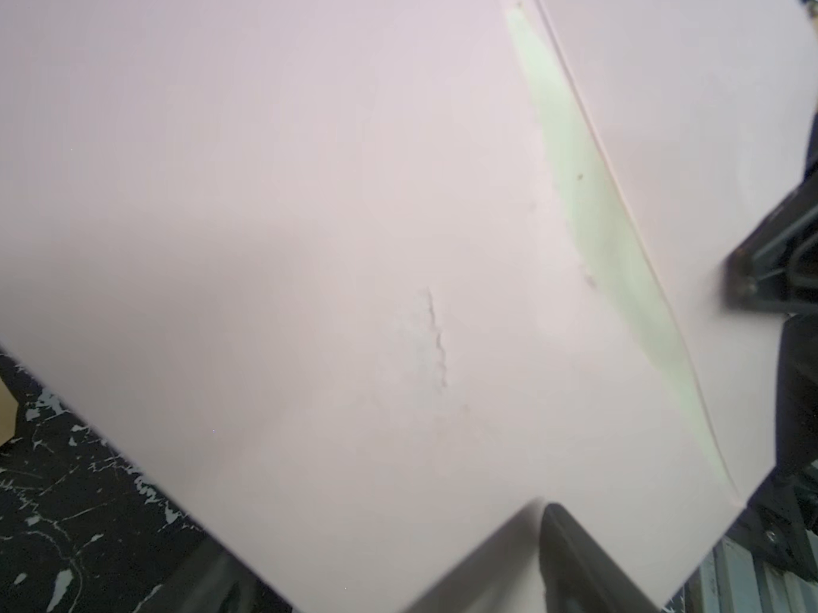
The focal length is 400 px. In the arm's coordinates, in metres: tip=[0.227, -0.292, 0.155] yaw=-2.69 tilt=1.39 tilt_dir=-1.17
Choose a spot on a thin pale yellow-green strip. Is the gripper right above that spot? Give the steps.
Thin pale yellow-green strip: pixel (602, 230)
Where the gripper would land: (401, 525)
Offset right in the picture ≈ 0.023 m
Offset up in the picture ≈ 0.027 m
Picture right, in the arm's axes = (cos(yaw), sin(yaw)) = (cos(-2.69), sin(-2.69)) = (-0.900, -0.436)
Picture up, in the arm's axes = (-sin(yaw), cos(yaw)) = (0.436, -0.900)
Move = offset right × picture right + offset up × picture up = 0.023 × (-0.900, -0.436) + 0.027 × (0.436, -0.900) = (-0.009, -0.034) m
Target = tip + move = (0.227, -0.292) + (-0.009, -0.034) = (0.218, -0.326) m
Length of the move = √((-0.009)² + (-0.034)²) = 0.035 m
Lined up (within 0.02 m)? 0.035 ≥ 0.02, so no
